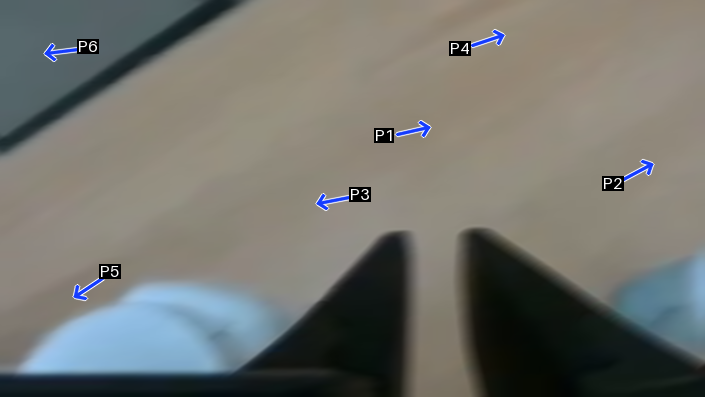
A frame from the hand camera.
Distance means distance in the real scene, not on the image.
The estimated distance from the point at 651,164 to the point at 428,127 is 2.7 in.
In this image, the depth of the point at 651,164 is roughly 6.9 in.
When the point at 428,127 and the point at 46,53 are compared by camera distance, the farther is the point at 46,53.
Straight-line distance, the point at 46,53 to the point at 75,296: 49.1 in.
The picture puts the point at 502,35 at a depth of 7.5 in.
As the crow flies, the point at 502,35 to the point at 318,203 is 3.3 in.
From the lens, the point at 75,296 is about 7.4 in away.
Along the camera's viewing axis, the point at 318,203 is 7.3 in out.
